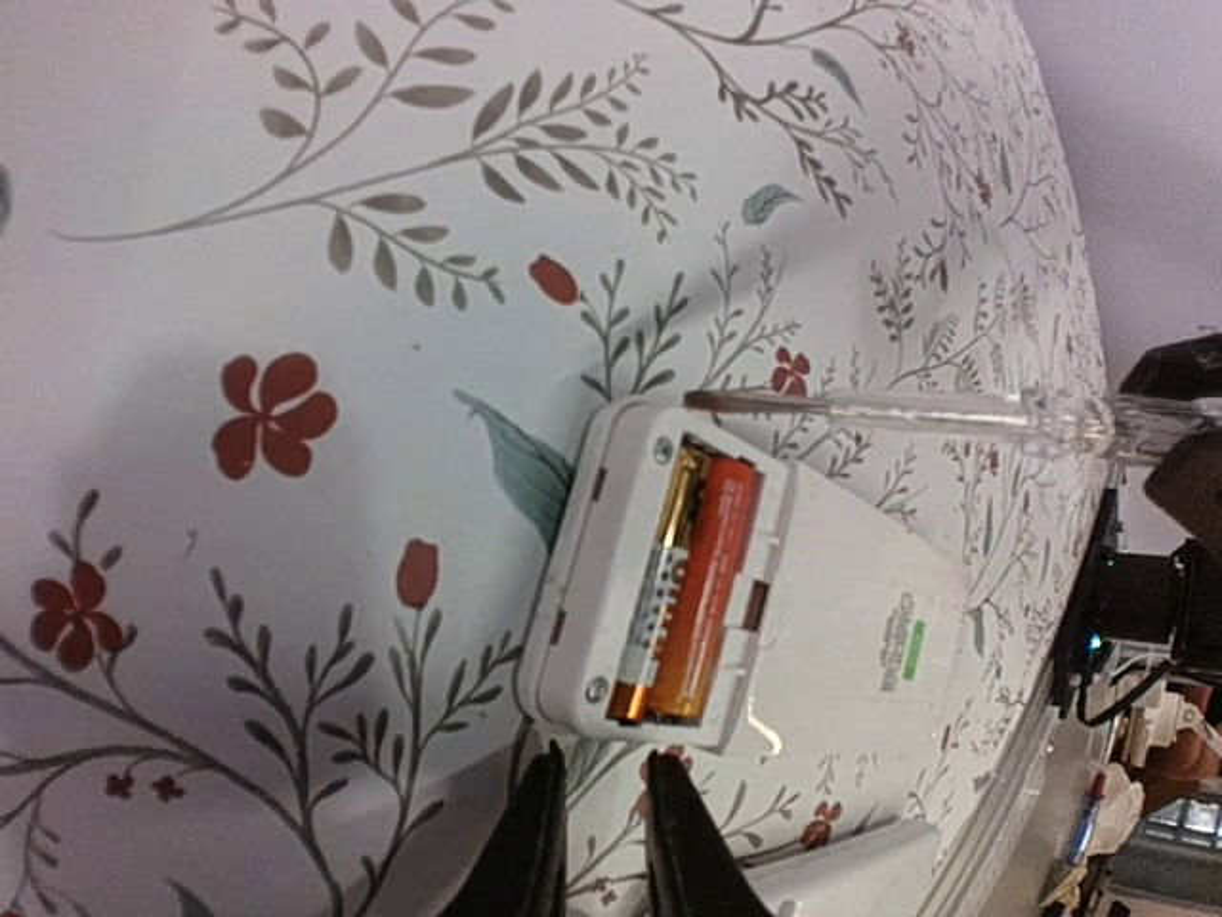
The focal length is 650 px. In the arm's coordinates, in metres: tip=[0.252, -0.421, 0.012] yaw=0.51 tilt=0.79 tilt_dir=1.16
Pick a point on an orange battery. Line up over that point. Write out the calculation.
Orange battery: at (680, 692)
Where the gripper would land: (569, 757)
Offset right in the image ≈ 0.011 m
Offset up in the image ≈ 0.014 m
Image right, in the arm's axes = (cos(yaw), sin(yaw)) = (cos(0.51), sin(0.51)) = (0.873, 0.488)
Image up, in the arm's axes = (-sin(yaw), cos(yaw)) = (-0.488, 0.873)
Move = offset right × image right + offset up × image up = 0.011 × (0.873, 0.488) + 0.014 × (-0.488, 0.873) = (0.003, 0.018) m
Goal = tip + move = (0.252, -0.421) + (0.003, 0.018) = (0.255, -0.403) m
Length of the move = √(0.003² + 0.018²) = 0.018 m
Lined up before moving (within 0.02 m)? 0.018 < 0.02, so yes
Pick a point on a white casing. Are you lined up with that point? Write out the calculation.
White casing: at (799, 688)
Where the gripper would land: (569, 757)
Offset right in the image ≈ 0.041 m
Offset up in the image ≈ 0.007 m
Image right, in the arm's axes = (cos(yaw), sin(yaw)) = (cos(0.51), sin(0.51)) = (0.873, 0.488)
Image up, in the arm's axes = (-sin(yaw), cos(yaw)) = (-0.488, 0.873)
Move = offset right × image right + offset up × image up = 0.041 × (0.873, 0.488) + 0.007 × (-0.488, 0.873) = (0.032, 0.026) m
Goal = tip + move = (0.252, -0.421) + (0.032, 0.026) = (0.284, -0.395) m
Length of the move = √(0.032² + 0.026²) = 0.041 m
Lined up (within 0.02 m)? 0.041 ≥ 0.02, so no
